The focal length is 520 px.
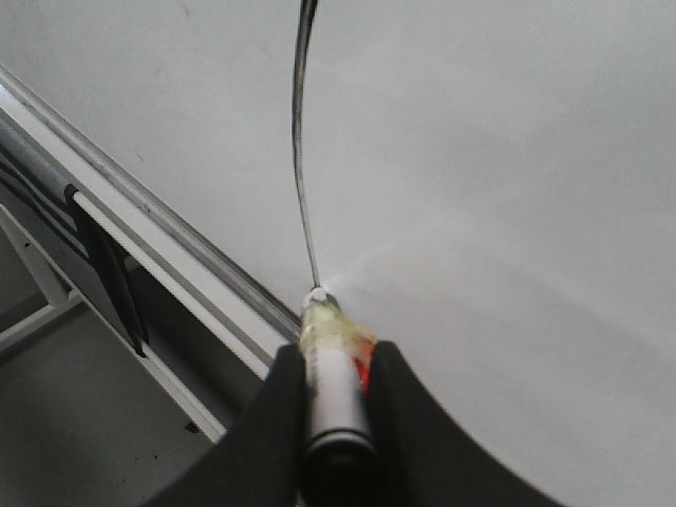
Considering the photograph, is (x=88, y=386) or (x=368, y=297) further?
(x=88, y=386)

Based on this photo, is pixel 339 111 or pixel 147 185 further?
pixel 147 185

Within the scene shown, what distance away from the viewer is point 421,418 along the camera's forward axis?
0.08 m

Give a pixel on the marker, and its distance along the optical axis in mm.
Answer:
[330,392], 94 mm

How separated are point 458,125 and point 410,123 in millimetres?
15

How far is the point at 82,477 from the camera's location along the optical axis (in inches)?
41.73

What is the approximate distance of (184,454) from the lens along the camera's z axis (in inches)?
43.44

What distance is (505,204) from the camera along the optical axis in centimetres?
12.9

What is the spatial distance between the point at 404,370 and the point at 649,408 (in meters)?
0.08

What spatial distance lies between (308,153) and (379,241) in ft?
0.12

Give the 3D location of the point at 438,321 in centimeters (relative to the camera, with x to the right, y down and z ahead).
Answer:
(3.3, 2.7, 17.7)

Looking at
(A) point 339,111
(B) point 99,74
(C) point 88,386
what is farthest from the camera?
(C) point 88,386

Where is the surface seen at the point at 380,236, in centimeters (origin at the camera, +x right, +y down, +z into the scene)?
(1.3, -0.2, 17.1)

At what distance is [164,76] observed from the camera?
0.688 feet

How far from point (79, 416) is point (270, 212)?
1161 millimetres

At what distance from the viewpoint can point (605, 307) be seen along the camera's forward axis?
12.8 cm

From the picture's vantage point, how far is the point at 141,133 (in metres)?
0.26

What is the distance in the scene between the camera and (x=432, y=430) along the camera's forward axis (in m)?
0.08

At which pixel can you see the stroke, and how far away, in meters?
(298, 127), 0.168 meters
